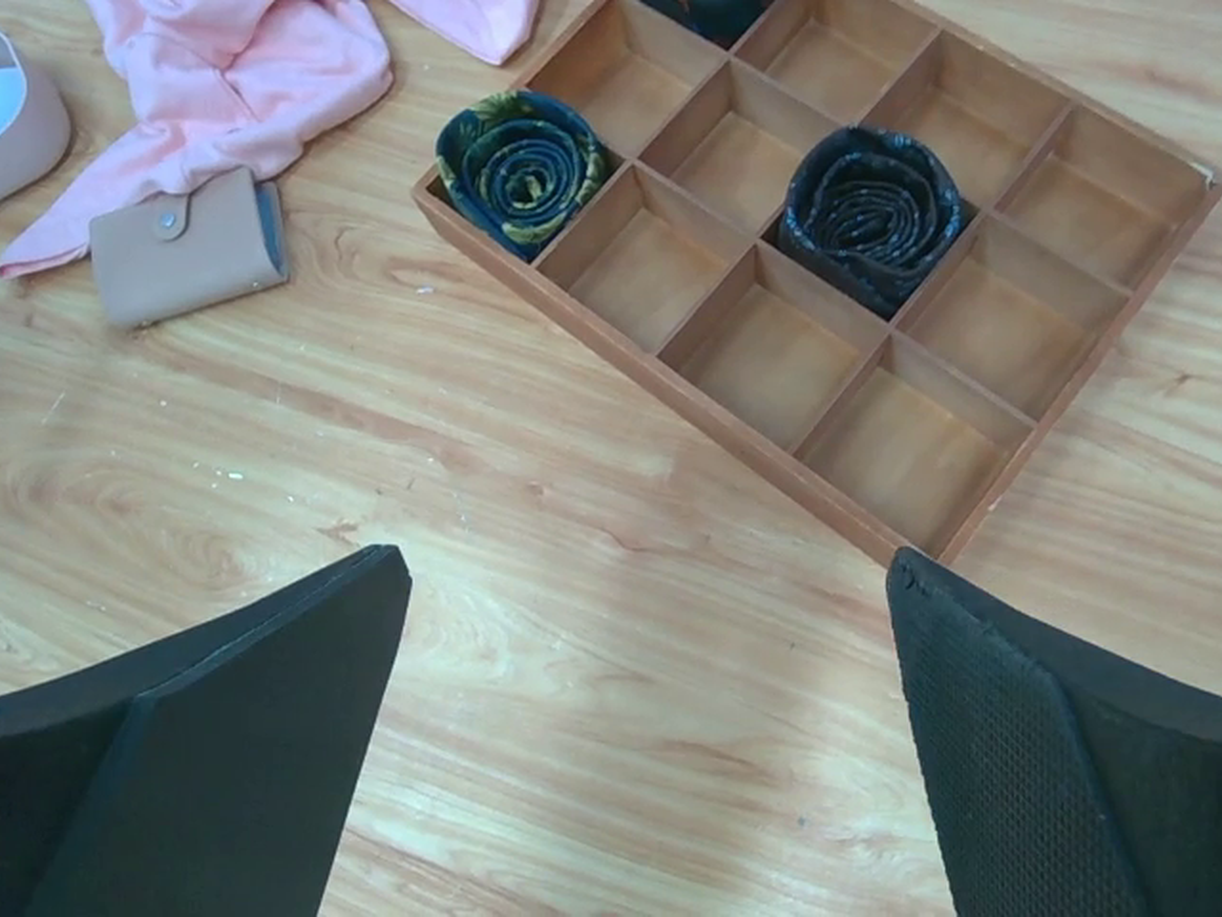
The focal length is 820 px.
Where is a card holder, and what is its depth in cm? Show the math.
Position in the image: (186, 249)
Edges: (95, 276), (282, 219)
Span in pixels = sqrt((282 - 95)**2 + (276 - 219)**2) = 195 px
Physical span ~ 11.4 cm
Distance from the camera = focal length * physical span / span in pixels = 820 * 11.4 / 195 = 47.9 cm
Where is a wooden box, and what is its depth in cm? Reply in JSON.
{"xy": [888, 415], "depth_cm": 43.9}
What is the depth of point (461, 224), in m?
0.444
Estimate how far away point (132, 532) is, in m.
0.465
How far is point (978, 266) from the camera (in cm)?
45.6
